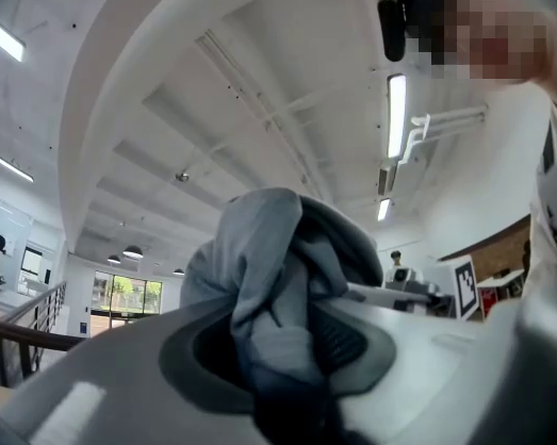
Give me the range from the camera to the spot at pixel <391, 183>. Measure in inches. Estimated at 101.9 in.
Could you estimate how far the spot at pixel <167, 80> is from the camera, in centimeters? That's 141.6 cm.
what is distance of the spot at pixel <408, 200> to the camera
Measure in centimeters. The camera is 390.6 cm from the spot at pixel <408, 200>.
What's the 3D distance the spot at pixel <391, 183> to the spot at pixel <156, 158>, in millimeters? Just about 4638 mm.
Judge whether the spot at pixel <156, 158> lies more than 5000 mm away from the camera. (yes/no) no
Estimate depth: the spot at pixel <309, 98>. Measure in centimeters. Around 183.6 cm.
